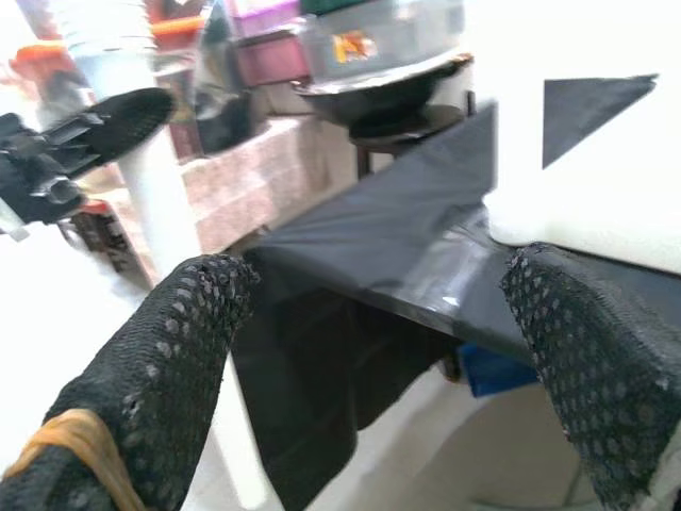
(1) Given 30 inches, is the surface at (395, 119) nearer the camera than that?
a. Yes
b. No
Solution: b
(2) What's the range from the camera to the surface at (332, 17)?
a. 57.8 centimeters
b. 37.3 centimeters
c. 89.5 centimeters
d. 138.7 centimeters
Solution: c
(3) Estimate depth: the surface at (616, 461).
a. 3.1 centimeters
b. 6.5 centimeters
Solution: b
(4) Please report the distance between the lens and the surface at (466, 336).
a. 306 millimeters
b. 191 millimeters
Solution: a
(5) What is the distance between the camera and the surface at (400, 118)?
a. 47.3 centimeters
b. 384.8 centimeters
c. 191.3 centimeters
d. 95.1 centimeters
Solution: d
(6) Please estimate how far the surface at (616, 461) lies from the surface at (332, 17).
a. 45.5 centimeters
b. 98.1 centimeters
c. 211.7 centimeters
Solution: b
